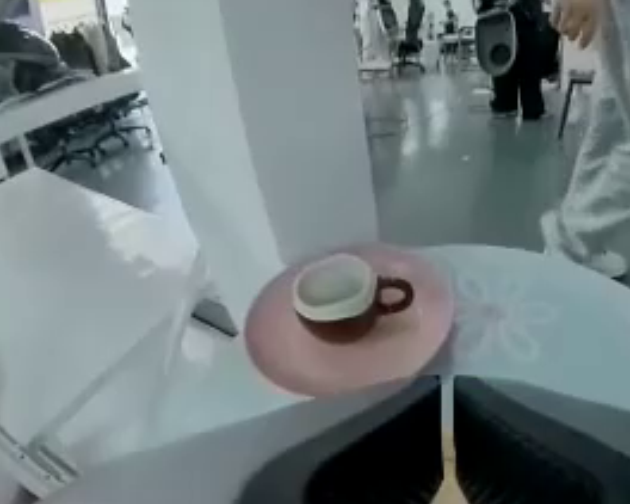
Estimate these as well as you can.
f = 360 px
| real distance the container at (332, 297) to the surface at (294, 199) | 164mm |
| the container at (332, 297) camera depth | 416mm |
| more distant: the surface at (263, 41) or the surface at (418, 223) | the surface at (418, 223) |
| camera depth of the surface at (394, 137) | 2428mm |
